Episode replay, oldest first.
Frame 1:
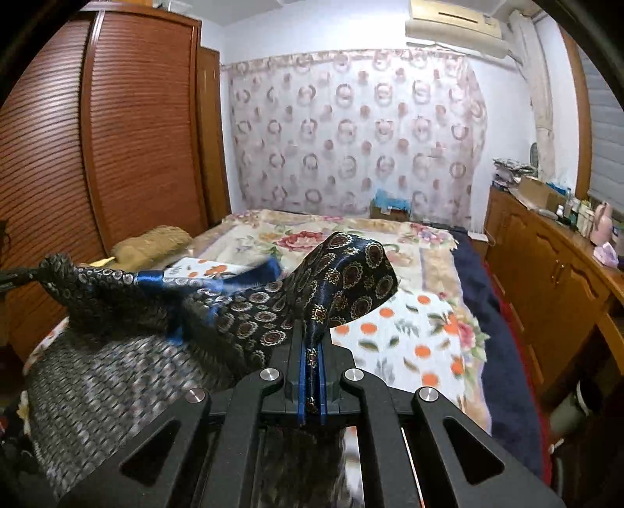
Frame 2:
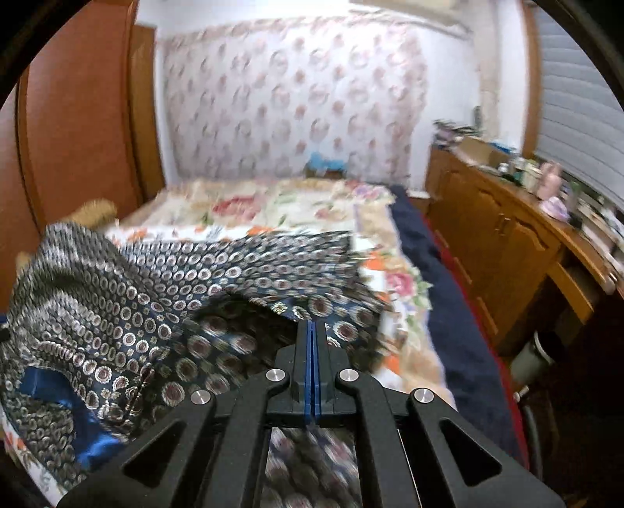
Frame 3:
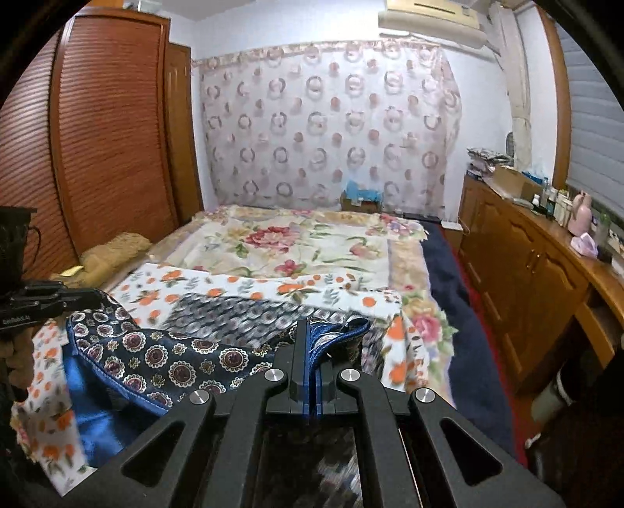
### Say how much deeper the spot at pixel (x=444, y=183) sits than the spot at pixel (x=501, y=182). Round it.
53 cm

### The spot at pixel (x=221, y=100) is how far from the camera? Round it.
160 cm

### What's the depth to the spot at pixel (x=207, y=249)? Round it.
102 cm

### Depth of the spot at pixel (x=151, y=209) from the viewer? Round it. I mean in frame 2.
102 cm

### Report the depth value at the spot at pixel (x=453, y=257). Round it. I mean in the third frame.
94 cm

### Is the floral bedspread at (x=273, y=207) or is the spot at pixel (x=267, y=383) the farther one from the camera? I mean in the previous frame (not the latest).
The floral bedspread at (x=273, y=207)

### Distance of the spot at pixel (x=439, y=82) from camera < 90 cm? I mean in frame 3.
No

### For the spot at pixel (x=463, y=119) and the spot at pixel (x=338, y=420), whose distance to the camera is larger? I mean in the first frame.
The spot at pixel (x=463, y=119)

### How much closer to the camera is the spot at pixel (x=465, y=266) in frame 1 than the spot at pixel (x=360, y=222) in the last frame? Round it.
41 cm

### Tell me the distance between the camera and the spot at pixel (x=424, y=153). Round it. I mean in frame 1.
155 cm

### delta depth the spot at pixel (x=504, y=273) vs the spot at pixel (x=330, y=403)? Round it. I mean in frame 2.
88 cm

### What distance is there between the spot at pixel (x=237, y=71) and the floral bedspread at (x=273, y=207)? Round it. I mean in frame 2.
129 cm

